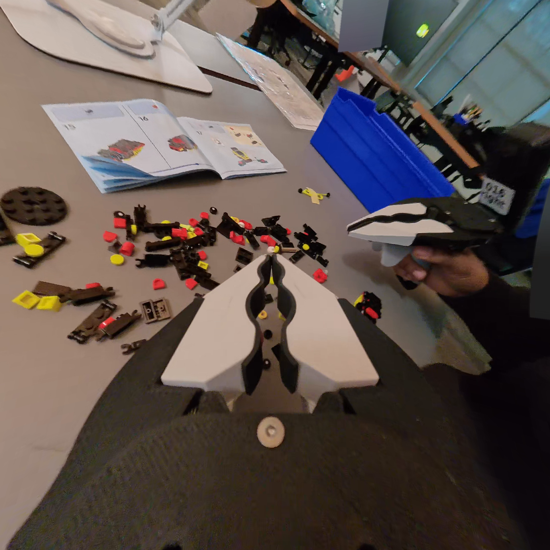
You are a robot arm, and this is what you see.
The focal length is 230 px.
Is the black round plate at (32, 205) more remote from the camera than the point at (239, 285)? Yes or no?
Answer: yes
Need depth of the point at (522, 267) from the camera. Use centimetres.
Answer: roughly 191.4 cm
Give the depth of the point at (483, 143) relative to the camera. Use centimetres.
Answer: roughly 128.2 cm
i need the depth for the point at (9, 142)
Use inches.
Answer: roughly 6.8 in
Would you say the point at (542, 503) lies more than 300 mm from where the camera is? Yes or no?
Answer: no
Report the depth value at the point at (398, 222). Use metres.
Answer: roughly 0.251 m
